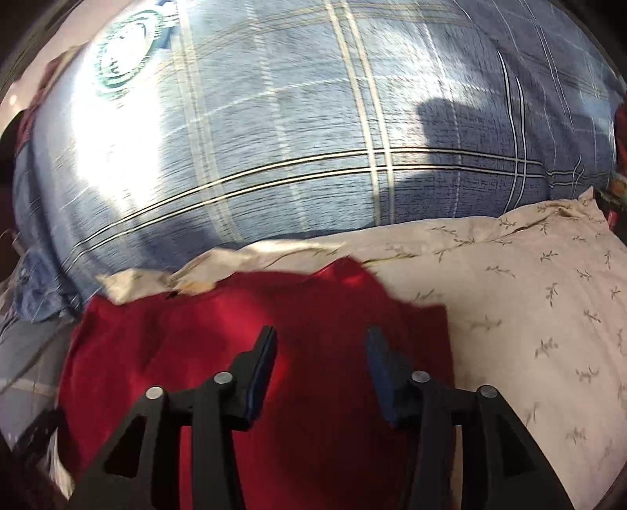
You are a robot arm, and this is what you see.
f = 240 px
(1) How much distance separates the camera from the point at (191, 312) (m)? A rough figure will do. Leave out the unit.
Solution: 0.17
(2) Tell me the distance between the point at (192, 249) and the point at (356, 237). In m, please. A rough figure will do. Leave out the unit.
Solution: 0.17
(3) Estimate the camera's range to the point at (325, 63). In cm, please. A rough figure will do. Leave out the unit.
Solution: 15
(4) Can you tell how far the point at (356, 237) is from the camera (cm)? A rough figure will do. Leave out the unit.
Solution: 22
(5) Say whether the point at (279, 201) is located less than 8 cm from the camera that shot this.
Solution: Nope
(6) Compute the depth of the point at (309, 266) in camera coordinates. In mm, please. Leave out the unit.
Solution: 204
